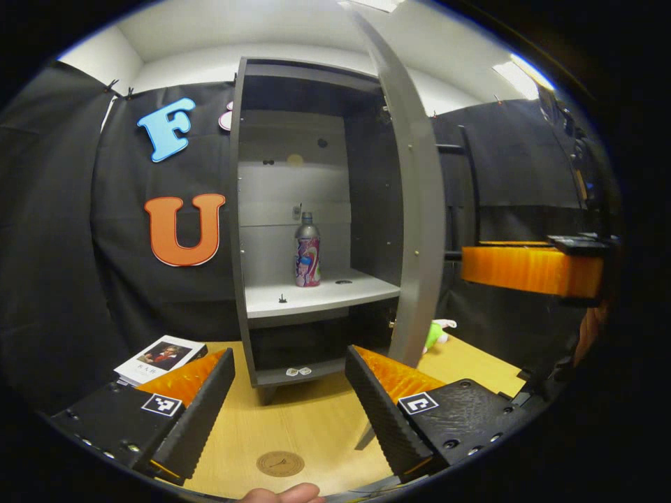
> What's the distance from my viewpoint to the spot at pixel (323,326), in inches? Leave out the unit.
27
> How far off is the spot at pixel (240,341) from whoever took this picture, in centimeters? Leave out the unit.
76
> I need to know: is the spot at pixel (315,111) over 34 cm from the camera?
Yes.
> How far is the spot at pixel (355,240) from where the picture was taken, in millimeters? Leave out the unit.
703
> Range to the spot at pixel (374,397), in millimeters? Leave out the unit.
91
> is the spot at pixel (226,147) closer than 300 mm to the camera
No.
